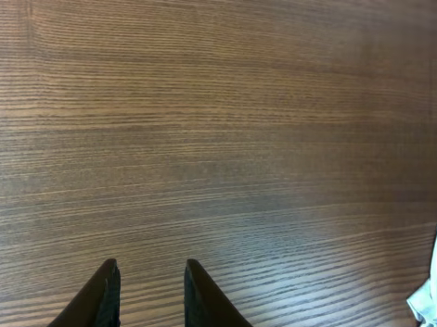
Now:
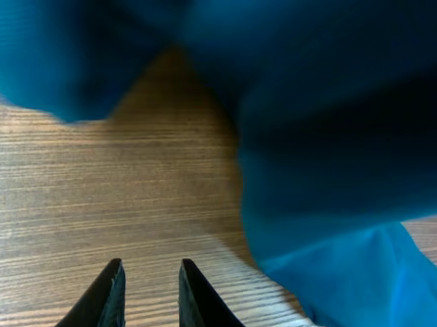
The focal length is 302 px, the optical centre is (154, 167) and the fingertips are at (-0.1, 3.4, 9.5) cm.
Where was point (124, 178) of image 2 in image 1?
[106, 163]
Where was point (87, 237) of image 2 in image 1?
[69, 224]
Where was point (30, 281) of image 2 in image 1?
[10, 271]
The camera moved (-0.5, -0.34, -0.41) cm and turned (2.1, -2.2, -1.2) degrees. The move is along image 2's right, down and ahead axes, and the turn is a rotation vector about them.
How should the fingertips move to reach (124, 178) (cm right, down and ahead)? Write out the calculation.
In image 1: (106, 163)
Lens distortion: small
Corrected for the turn = (106, 163) rotated by (-2.1, 2.2, 1.2) degrees = (118, 173)
Shift in x = 118 - 124 = -6 px, too small to triangulate
Depth ≈ 23.8 cm
Right of the camera = (x - centre x) * depth / focal length = (124 - 154) * 23.8 / 302 = -2.4 cm
Down from the camera = (y - centre y) * depth / focal length = (178 - 167) * 23.8 / 302 = 0.9 cm
From the fingertips = (right, down, depth) - fingertips = (-2.4, 0.9, 23.8) - (-0.1, 3.4, 9.5) = (-2.3, -2.5, 14.3) cm
Would closing now pinch that exact spot? no
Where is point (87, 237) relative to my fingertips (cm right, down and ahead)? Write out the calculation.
In image 1: (69, 224)
Lens distortion: small
Corrected for the turn = (69, 224) rotated by (-2.1, 2.2, 1.2) degrees = (80, 233)
Shift in x = 80 - 87 = -7 px, too small to triangulate
Depth ≈ 22.8 cm
Right of the camera = (x - centre x) * depth / focal length = (87 - 154) * 22.8 / 302 = -5.1 cm
Down from the camera = (y - centre y) * depth / focal length = (237 - 167) * 22.8 / 302 = 5.3 cm
From the fingertips = (right, down, depth) - fingertips = (-5.1, 5.3, 22.8) - (-0.1, 3.4, 9.5) = (-5.0, 1.9, 13.3) cm
Would closing now pinch that exact spot? no
